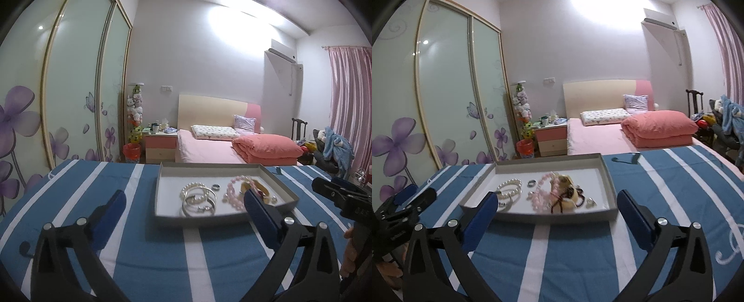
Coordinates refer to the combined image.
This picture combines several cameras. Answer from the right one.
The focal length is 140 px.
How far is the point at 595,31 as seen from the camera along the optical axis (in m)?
1.631

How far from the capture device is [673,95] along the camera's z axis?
1.864 metres

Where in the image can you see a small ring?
(531, 183)

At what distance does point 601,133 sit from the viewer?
1484 mm

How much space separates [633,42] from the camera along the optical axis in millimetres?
1616

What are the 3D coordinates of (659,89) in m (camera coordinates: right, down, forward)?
(1.786, -1.067, 1.878)

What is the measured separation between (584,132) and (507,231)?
4.796 feet

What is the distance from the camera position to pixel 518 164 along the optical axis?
422mm

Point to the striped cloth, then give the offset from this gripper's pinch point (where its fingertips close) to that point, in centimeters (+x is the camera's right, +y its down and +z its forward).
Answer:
(662, 185), offset (23.9, 4.3, 12.8)

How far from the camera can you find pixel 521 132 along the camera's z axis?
226.0cm

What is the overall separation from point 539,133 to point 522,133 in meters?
0.326

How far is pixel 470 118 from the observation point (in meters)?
1.267

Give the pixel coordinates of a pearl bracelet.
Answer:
[509,183]

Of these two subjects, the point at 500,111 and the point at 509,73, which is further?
the point at 509,73

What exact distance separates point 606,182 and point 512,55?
2439 millimetres

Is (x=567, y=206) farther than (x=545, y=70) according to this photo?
No

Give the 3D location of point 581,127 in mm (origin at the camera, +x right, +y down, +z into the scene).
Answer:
(289, -291, 1751)

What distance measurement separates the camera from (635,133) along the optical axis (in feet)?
3.658

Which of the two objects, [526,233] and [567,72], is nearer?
[526,233]

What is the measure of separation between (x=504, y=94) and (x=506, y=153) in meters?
0.940

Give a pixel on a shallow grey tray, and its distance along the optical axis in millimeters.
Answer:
(611,186), 266 millimeters
